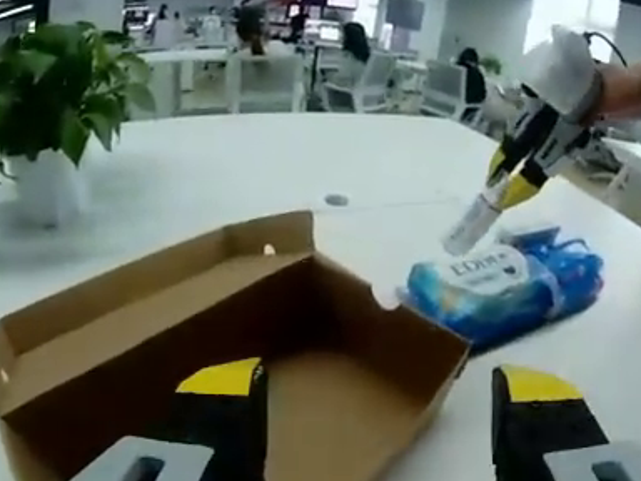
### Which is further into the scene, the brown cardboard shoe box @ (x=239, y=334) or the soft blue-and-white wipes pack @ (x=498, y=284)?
The farther one is the soft blue-and-white wipes pack.

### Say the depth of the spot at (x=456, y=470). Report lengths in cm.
About 21.8 centimetres from the camera.

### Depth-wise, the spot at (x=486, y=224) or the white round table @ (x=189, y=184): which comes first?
That would be the spot at (x=486, y=224).

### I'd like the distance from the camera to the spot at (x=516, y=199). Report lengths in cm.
Around 33.0 centimetres.

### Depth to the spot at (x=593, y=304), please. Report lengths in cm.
About 37.7 centimetres from the camera.

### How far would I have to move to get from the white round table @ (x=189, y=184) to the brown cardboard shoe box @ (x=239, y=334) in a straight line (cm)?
I get 39.6 centimetres.

